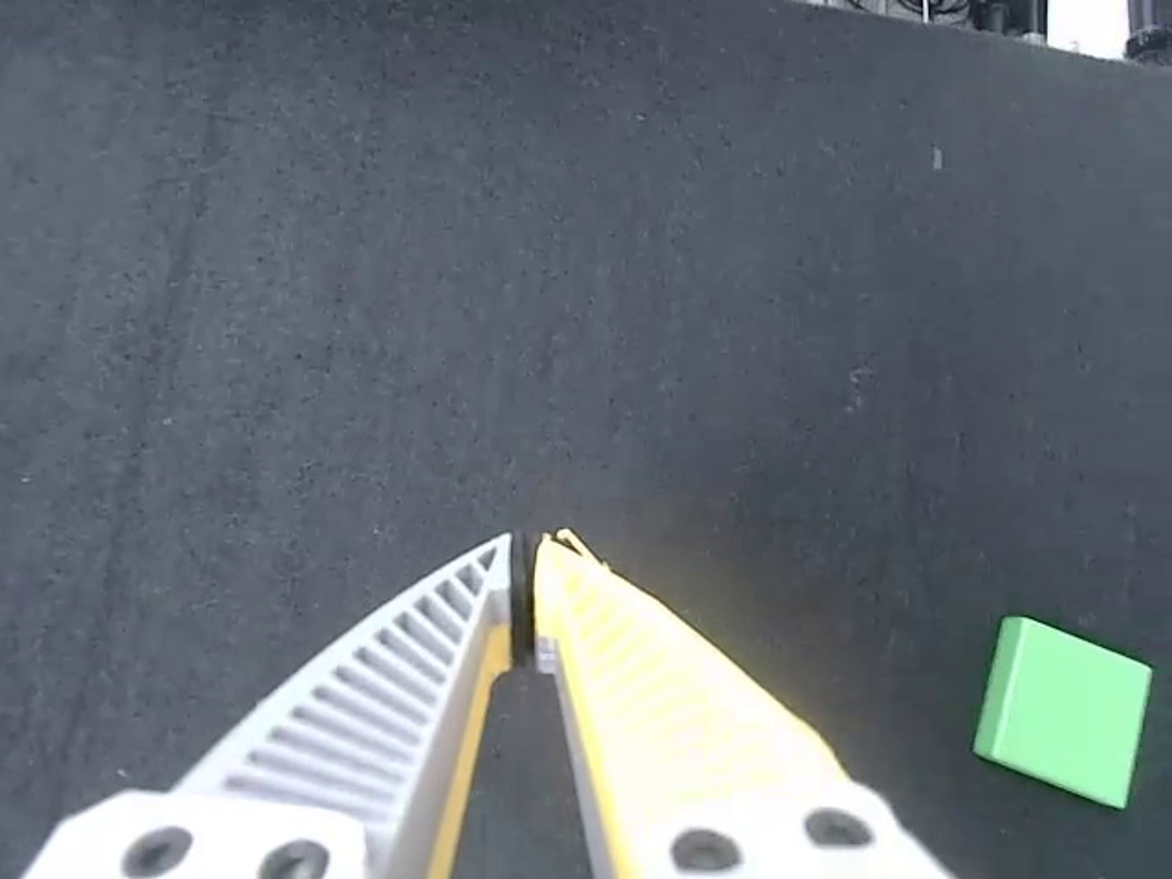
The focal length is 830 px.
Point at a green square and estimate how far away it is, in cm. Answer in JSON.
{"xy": [1064, 713], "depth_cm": 19.2}
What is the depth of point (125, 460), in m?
0.189
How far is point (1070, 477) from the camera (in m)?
0.207
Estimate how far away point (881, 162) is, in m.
0.217
